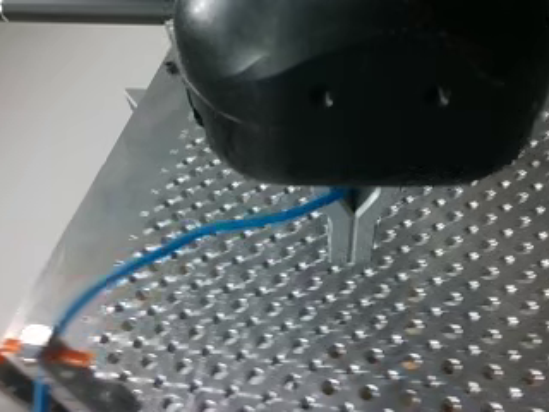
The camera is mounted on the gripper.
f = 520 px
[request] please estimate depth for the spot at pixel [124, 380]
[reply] 28.3 cm
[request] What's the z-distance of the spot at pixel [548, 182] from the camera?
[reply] 32.9 cm
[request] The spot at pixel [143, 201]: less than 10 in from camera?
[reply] No
